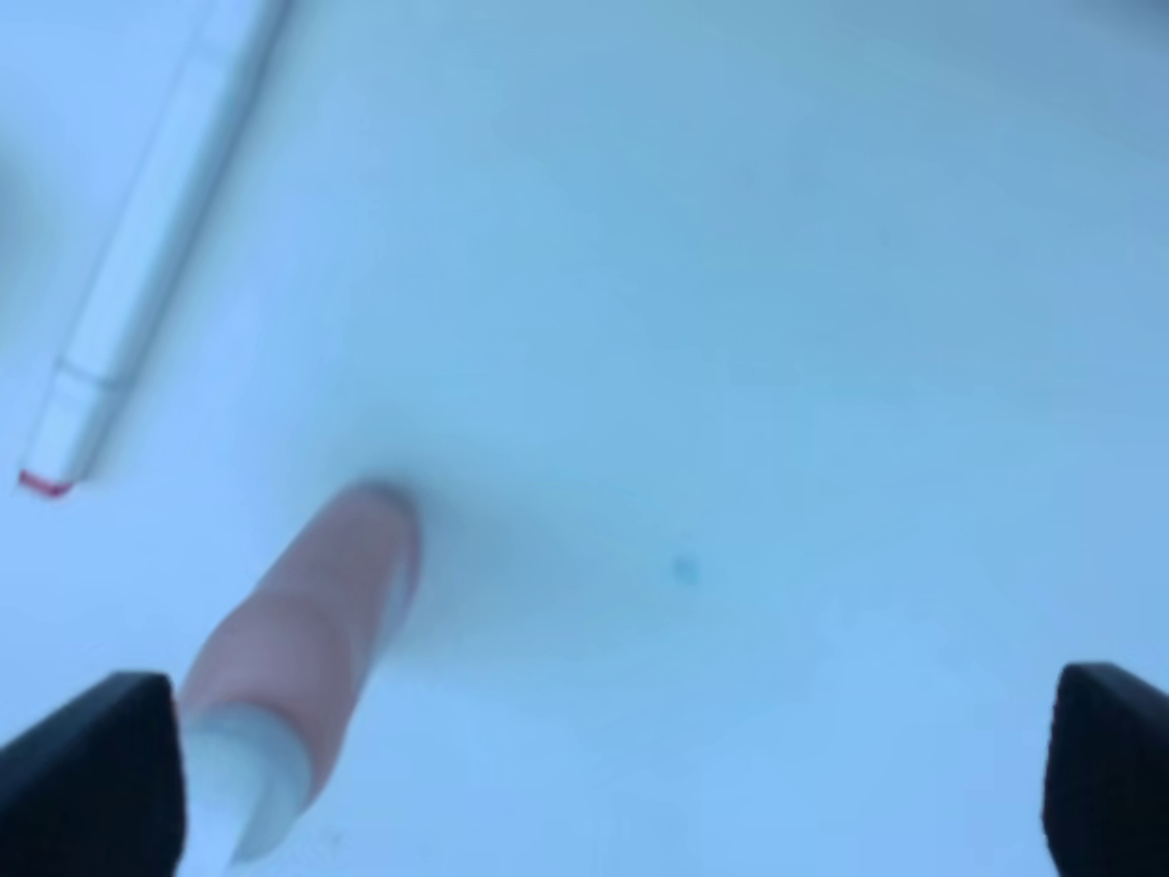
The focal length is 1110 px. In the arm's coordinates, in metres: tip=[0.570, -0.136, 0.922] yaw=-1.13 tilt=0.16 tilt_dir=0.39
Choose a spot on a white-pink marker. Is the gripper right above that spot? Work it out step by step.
White-pink marker: pixel (205, 114)
Spot straight below the gripper: (570, 401)
Offset right in the image ≈ -0.087 m
Offset up in the image ≈ 0.070 m
Image right, in the arm's axes = (cos(yaw), sin(yaw)) = (cos(-1.13), sin(-1.13)) = (0.427, -0.904)
Image up, in the arm's axes = (-sin(yaw), cos(yaw)) = (0.904, 0.427)
Move = offset right × image right + offset up × image up = -0.087 × (0.427, -0.904) + 0.070 × (0.904, 0.427) = (0.026, 0.109) m
Target = tip + move = (0.570, -0.136) + (0.026, 0.109) = (0.596, -0.027) m
Distance to move = √(0.026² + 0.109²) = 0.112 m
Lined up (within 0.02 m)? 0.112 ≥ 0.02, so no
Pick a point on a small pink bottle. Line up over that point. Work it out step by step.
Small pink bottle: pixel (269, 695)
Spot straight below the gripper: (570, 401)
Offset right in the image ≈ -0.059 m
Offset up in the image ≈ -0.038 m
Image right, in the arm's axes = (cos(yaw), sin(yaw)) = (cos(-1.13), sin(-1.13)) = (0.427, -0.904)
Image up, in the arm's axes = (-sin(yaw), cos(yaw)) = (0.904, 0.427)
Move = offset right × image right + offset up × image up = -0.059 × (0.427, -0.904) + (-0.038) × (0.904, 0.427) = (-0.060, 0.037) m
Target = tip + move = (0.570, -0.136) + (-0.060, 0.037) = (0.510, -0.099) m
Distance to move = √((-0.060)² + 0.037²) = 0.070 m
Lined up already (within 0.02 m)? 0.070 ≥ 0.02, so no
